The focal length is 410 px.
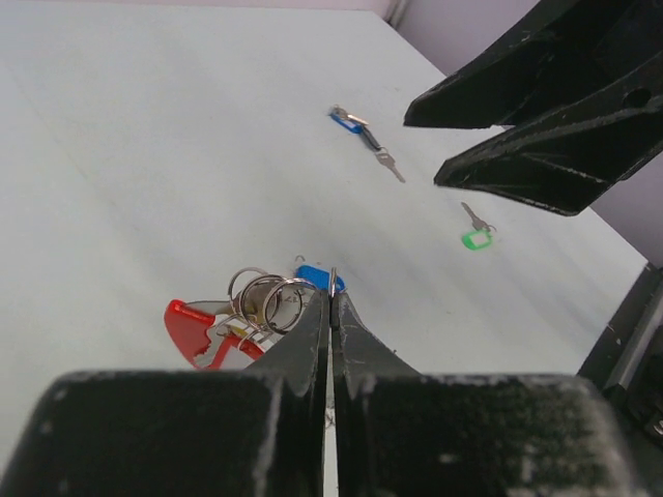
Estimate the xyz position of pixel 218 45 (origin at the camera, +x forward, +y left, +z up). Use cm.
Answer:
(55.4, 16.2, 28.4)

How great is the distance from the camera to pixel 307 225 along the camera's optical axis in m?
0.418

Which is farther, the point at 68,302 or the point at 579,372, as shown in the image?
the point at 579,372

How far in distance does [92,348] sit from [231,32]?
1.615ft

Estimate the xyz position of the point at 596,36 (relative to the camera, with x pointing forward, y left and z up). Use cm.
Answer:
(19.3, -12.6, 10.4)

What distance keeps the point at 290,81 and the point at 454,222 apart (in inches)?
11.75

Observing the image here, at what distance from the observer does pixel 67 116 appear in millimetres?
387

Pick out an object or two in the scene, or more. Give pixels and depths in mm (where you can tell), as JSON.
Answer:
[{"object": "dark blue key", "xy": [350, 124], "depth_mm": 553}, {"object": "keyring", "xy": [265, 301]}, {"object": "green key", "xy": [473, 238], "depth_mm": 505}]

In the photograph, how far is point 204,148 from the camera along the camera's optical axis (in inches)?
16.90

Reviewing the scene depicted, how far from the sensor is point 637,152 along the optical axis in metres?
0.175

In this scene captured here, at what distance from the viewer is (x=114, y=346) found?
0.930ft

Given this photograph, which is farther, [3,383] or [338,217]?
[338,217]

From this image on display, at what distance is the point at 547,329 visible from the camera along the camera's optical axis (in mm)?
461

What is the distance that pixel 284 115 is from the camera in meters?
0.514

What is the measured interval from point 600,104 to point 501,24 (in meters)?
0.710

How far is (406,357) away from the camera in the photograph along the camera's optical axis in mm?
368

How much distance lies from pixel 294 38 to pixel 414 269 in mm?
441

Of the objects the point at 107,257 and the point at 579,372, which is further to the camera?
the point at 579,372
